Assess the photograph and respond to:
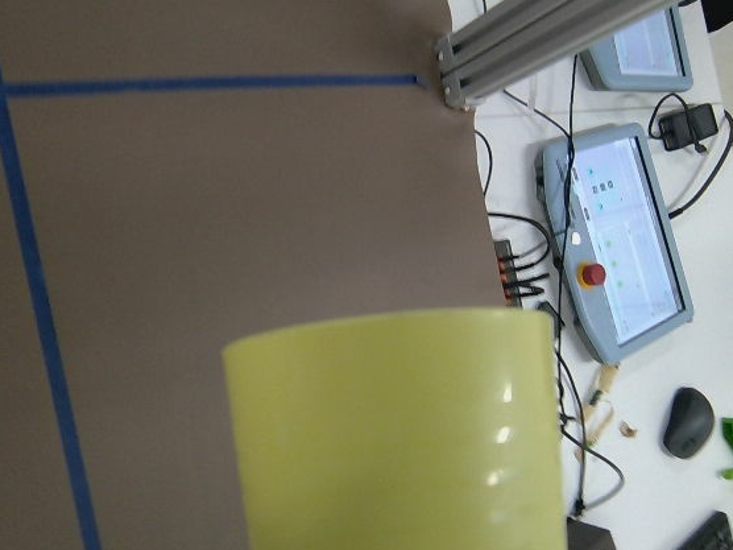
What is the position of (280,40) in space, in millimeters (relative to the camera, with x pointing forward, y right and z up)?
(502, -71, 193)

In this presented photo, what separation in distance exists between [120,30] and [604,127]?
680mm

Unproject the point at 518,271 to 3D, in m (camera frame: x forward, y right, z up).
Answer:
(0.735, 0.183, 0.005)

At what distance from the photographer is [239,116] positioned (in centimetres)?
47.5

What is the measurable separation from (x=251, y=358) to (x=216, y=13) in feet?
1.399

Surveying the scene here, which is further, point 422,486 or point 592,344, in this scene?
point 592,344

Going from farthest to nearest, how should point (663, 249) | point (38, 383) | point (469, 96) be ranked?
1. point (663, 249)
2. point (469, 96)
3. point (38, 383)

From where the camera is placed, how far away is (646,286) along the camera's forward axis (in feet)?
2.771

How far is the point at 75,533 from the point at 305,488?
34.7cm

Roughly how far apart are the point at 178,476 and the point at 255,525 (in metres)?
0.328

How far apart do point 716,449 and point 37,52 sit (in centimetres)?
102.6

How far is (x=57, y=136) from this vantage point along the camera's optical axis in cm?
40.5

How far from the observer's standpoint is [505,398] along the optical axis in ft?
0.379

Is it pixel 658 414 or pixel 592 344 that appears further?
pixel 658 414

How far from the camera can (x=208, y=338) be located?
17.48 inches

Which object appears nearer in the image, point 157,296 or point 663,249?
point 157,296

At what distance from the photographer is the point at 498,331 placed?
11.6 centimetres

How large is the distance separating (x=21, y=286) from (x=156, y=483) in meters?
0.158

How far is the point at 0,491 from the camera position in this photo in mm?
366

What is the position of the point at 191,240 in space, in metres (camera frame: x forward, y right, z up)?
(0.445, -0.128, 0.025)

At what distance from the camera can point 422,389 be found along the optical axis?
4.30 inches

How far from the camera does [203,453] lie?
0.434 m

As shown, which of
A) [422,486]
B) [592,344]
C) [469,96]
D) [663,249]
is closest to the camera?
[422,486]
